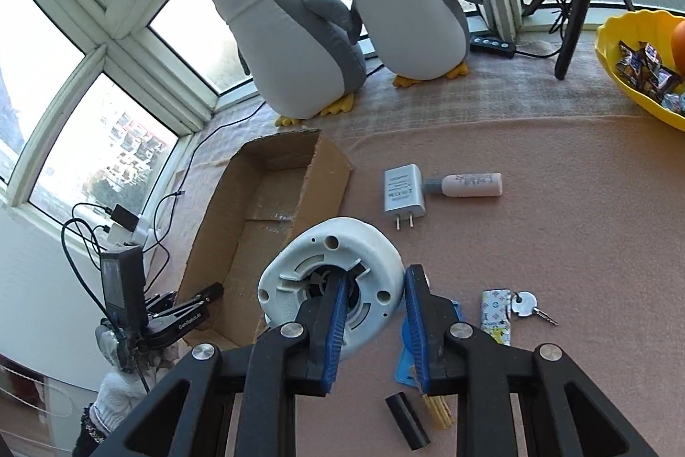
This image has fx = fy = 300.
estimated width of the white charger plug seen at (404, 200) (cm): 3.7
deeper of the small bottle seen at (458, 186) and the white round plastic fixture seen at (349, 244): small bottle
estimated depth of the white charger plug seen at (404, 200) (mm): 268
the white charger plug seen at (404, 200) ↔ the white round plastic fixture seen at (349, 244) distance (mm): 168
